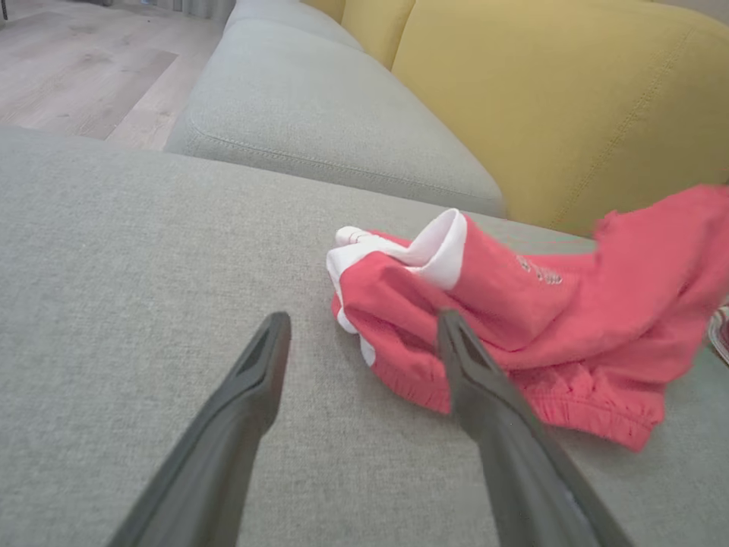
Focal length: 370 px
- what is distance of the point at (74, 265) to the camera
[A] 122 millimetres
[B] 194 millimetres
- B
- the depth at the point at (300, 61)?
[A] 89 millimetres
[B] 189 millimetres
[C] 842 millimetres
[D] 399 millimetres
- C
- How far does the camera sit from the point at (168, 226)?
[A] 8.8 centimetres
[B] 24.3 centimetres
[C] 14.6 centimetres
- B
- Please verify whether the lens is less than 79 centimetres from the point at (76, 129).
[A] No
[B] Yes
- A
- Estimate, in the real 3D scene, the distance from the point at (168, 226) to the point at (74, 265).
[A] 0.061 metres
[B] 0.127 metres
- A
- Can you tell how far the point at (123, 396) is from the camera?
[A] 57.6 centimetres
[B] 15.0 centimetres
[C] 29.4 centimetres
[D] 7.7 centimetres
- B
